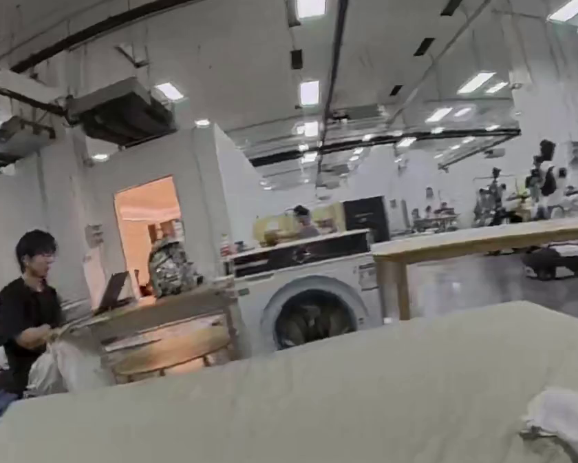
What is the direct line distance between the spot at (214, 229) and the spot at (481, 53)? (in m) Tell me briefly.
Somewhere around 6.32 m.
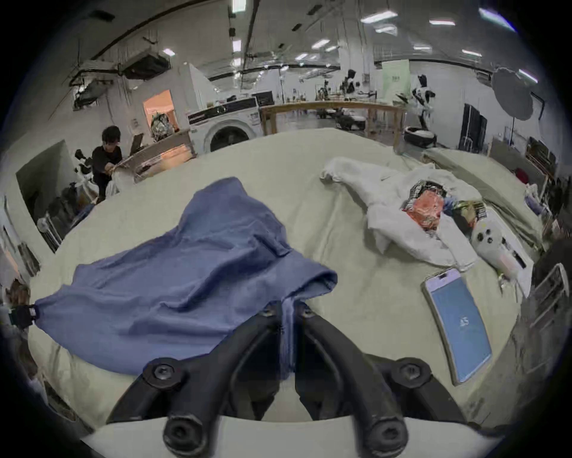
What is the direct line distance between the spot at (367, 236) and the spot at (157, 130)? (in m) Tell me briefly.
Somewhere around 1.89 m.
